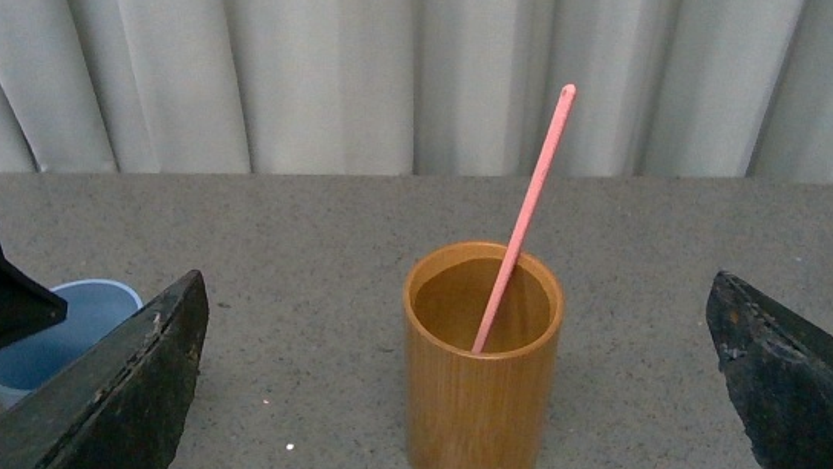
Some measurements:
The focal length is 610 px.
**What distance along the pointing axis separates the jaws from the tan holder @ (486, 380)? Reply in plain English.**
Around 11.5 cm to go.

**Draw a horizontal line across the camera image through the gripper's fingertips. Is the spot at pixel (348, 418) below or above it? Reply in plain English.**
The spot at pixel (348, 418) appears below the gripper's fingertips in the camera image.

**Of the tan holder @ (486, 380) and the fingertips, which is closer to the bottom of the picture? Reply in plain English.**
The tan holder @ (486, 380) is closer to the bottom edge than the fingertips.

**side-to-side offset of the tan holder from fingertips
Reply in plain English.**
Estimate: 3.4 cm right.

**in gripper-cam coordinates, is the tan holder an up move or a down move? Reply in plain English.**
It's down.

